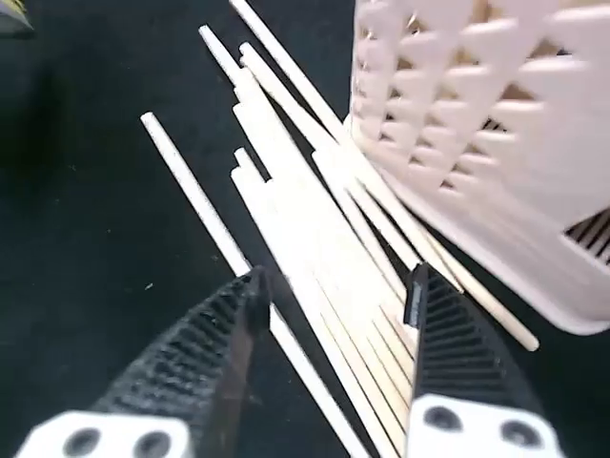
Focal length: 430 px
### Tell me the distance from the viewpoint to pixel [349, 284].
It's roughly 0.195 metres from the lens.

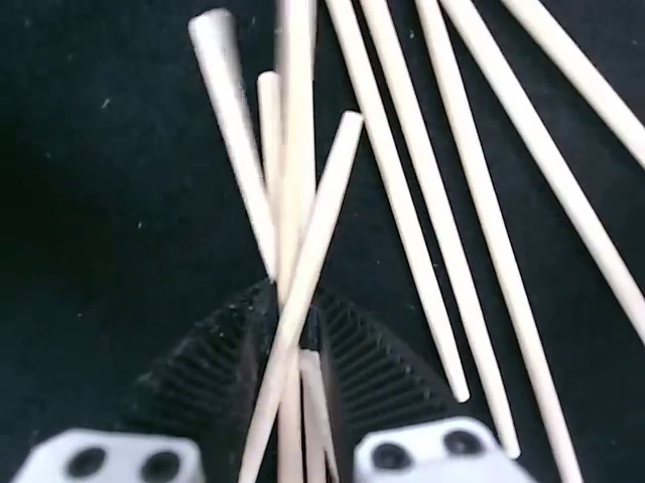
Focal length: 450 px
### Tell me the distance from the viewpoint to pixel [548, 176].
It's roughly 0.128 metres from the lens.

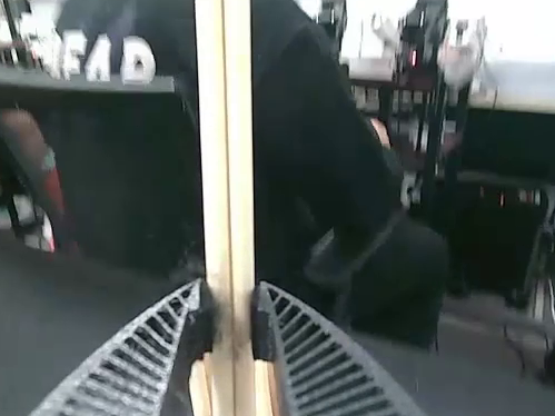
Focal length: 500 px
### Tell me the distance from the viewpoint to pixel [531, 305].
It's roughly 1.516 metres from the lens.

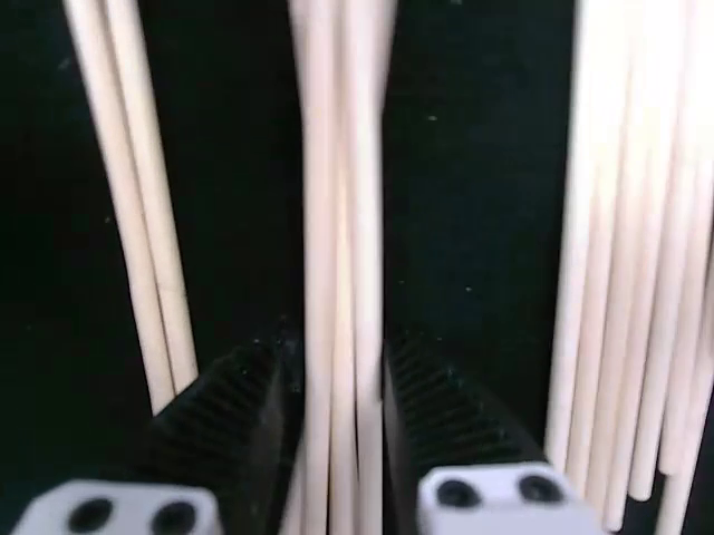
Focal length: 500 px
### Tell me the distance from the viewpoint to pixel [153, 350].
It's roughly 0.122 metres from the lens.

